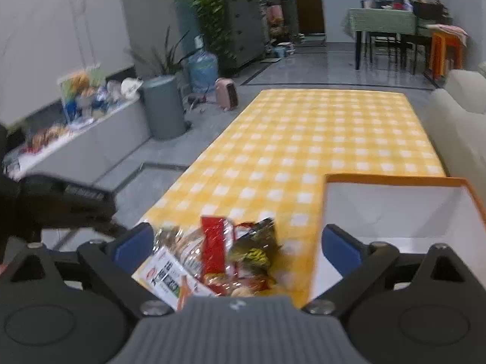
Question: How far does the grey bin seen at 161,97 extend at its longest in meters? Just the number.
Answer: 0.42

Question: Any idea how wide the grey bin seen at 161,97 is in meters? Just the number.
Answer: 0.25

